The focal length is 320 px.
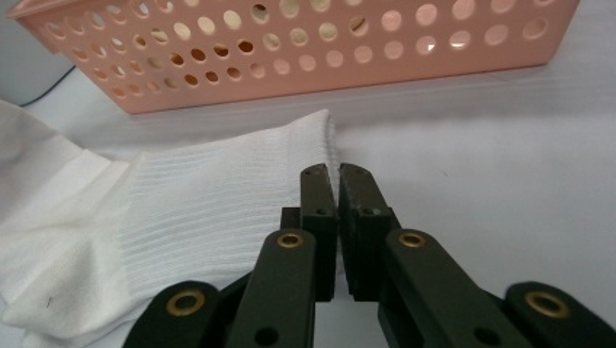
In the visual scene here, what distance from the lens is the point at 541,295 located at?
5.7 centimetres

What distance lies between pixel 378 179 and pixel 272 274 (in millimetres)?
90

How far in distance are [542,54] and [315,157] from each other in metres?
0.12

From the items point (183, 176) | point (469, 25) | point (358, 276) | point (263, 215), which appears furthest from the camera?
point (183, 176)

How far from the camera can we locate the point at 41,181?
19.7cm

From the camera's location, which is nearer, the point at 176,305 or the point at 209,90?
the point at 176,305

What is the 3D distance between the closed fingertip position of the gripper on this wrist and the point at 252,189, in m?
0.04

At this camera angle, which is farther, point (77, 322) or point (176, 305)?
point (77, 322)

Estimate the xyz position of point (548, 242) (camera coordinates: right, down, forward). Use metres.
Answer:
(0.082, 0.023, 0.106)

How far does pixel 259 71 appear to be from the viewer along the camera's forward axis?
181 mm

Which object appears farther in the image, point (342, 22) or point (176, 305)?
point (342, 22)

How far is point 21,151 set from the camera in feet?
0.64

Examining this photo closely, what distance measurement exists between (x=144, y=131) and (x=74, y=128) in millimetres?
77

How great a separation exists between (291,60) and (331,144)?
2.44 inches

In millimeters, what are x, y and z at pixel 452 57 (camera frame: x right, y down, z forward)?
(71, -57, 154)

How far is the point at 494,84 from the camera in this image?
154 millimetres

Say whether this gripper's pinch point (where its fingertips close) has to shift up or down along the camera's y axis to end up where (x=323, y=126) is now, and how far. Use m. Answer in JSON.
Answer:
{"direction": "up", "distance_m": 0.027}

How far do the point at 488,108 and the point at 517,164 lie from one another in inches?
1.33

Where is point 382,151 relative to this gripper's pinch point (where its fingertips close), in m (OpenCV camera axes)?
(0.027, -0.017, 0.036)

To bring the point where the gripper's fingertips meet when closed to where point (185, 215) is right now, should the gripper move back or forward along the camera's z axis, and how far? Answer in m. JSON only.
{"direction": "forward", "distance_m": 0.022}

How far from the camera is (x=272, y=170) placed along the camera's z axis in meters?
0.14

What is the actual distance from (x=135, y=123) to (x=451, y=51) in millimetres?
205

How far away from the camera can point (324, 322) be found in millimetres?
110

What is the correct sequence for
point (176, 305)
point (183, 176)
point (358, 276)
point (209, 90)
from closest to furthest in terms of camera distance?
point (176, 305), point (358, 276), point (183, 176), point (209, 90)

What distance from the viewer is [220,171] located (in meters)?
0.15

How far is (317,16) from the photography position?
14.7 centimetres

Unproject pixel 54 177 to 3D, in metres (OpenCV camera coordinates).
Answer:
(-0.160, 0.002, 0.199)
